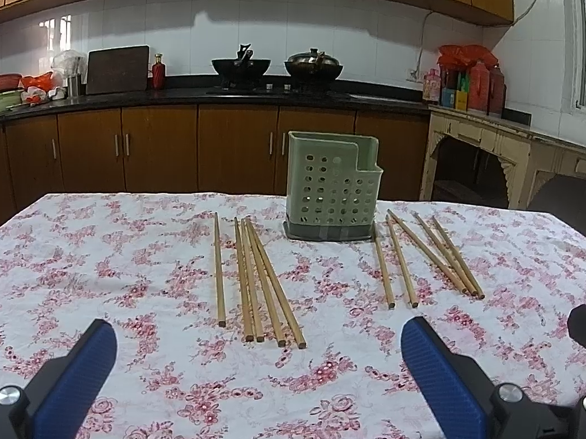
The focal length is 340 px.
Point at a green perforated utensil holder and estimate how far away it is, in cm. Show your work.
Pixel: (331, 184)
Endpoints: (287, 185), (379, 190)
Apparent span = √((379 − 287)² + (190 − 185)²) = 92 px
Actual span ≈ 13.2 cm
Distance from the camera = focal length × actual span ÷ apparent span = 340 × 13.2 ÷ 92 = 48.8 cm
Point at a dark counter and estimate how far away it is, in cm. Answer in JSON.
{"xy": [149, 100], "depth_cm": 149.9}
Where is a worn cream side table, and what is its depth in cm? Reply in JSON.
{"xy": [525, 158], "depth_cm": 85.8}
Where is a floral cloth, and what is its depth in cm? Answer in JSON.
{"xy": [128, 287], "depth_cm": 35.8}
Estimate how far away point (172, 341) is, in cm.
29.0
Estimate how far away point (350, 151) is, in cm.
43.2
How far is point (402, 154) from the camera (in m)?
1.65
